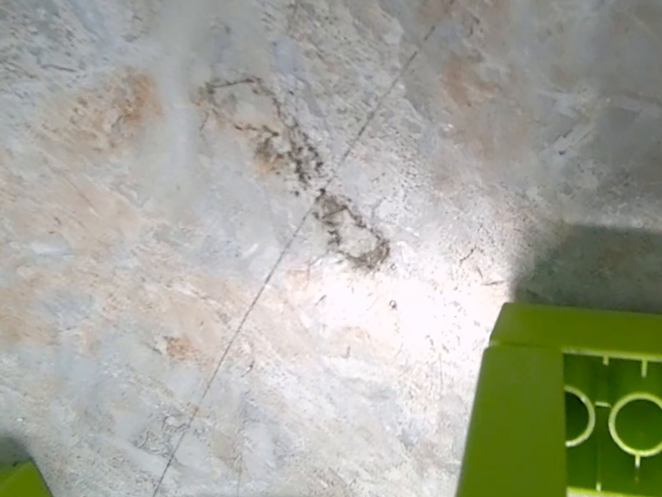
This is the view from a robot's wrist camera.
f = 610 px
Prompt: I want to know how far the part-built giraffe at [644, 334] is from the camera. Measure in centimetres.
Response: 11.4

Prompt: I want to know how far the surface at [296, 95] is from the camera. Measure in centimetres.
Response: 14.1

Prompt: I want to know how far the surface at [284, 221] is from the camera. Measure in centimetres.
Response: 15.4

Prompt: I want to know how far the surface at [458, 448] is from the camera. Measure in centimetres.
Response: 16.2

